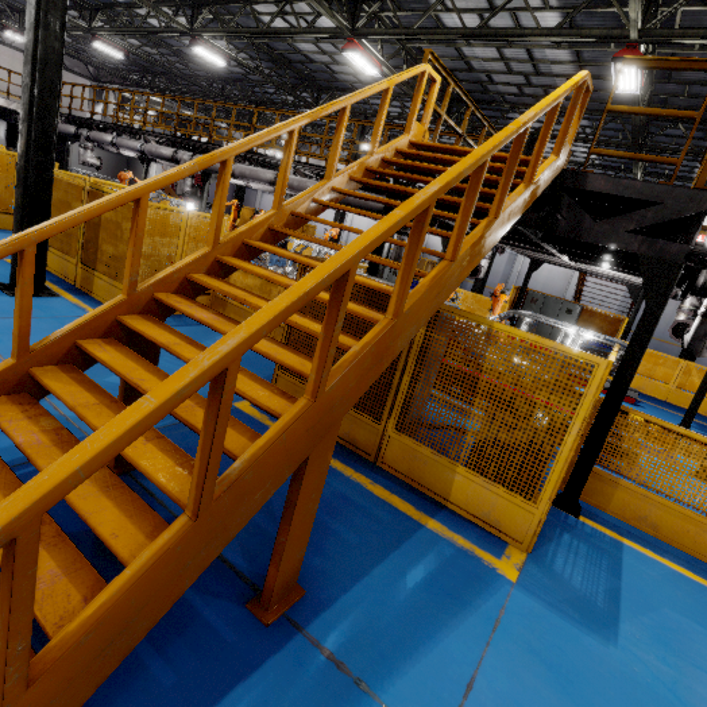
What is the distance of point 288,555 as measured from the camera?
3.13 metres

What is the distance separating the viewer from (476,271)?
45.7 feet

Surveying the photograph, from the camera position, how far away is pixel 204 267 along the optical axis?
13.7 ft

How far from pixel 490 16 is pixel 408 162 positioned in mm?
7960

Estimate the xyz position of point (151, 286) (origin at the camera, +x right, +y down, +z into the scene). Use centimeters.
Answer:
(-177, -59, 381)

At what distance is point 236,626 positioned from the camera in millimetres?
3082

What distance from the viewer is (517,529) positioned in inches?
187

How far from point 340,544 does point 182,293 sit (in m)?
2.79

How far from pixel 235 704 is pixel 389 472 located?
10.4ft

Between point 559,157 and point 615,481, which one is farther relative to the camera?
point 615,481

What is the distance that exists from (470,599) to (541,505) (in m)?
1.30

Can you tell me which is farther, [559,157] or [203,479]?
[559,157]

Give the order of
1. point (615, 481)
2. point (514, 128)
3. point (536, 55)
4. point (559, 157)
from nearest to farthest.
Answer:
point (514, 128) → point (559, 157) → point (615, 481) → point (536, 55)

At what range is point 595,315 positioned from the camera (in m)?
17.1

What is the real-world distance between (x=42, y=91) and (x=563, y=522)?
34.4ft

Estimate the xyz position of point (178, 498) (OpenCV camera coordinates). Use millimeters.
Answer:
(-944, 782, 2380)

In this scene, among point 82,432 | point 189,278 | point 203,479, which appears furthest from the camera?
point 82,432

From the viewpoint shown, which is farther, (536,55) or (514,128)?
(536,55)

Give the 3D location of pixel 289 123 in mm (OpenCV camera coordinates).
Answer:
(-648, -2352, 4346)

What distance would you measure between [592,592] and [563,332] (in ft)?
23.6

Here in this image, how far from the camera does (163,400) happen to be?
172 centimetres

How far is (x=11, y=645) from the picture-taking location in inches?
62.6

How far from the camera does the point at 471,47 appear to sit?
13.6m
